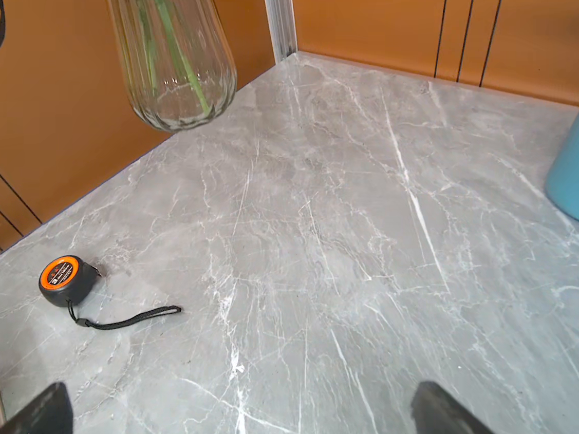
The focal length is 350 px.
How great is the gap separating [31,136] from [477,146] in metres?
0.657

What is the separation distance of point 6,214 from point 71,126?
177mm

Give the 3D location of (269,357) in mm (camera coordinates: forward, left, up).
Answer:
(330, 21, -123)

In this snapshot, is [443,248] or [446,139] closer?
[443,248]

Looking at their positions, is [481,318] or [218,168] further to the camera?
[218,168]

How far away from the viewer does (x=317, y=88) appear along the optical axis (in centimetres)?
63.9

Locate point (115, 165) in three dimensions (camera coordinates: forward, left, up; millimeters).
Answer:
(631, 341, 94)

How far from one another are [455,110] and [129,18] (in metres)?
0.460

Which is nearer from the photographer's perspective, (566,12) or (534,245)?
(534,245)

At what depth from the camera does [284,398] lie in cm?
30.6

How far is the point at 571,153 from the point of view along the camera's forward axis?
36.4 centimetres

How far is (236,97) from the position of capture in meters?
0.667

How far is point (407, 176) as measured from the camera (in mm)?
459

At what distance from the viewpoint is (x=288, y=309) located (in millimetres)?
359

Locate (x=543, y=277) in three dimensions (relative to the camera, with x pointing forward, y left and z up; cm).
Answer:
(35.2, -22.6, -5.0)

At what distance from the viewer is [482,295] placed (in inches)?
13.63

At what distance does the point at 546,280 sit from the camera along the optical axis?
0.350m

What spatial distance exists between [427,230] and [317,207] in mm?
125

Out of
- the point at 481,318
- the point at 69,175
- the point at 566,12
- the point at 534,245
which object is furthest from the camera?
the point at 69,175

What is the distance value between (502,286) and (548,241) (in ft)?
0.237

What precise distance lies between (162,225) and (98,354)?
0.172 meters

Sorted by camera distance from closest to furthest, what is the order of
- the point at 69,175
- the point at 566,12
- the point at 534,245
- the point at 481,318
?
the point at 481,318 < the point at 534,245 < the point at 566,12 < the point at 69,175

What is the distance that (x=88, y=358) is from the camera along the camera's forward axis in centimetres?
34.9
